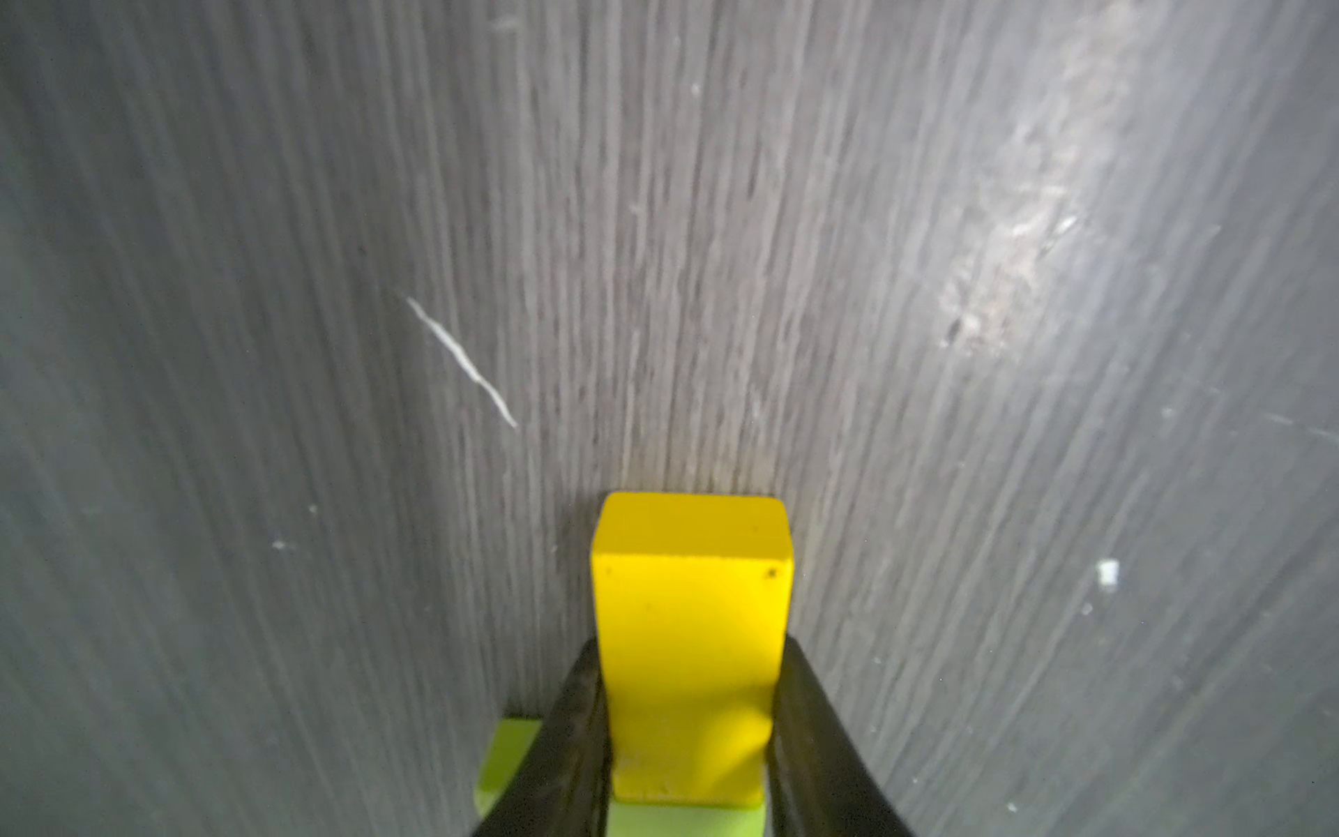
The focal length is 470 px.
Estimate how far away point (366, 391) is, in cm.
7.3
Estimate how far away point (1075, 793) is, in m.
0.110
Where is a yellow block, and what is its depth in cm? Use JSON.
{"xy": [690, 556], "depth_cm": 6.6}
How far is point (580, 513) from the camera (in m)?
0.081
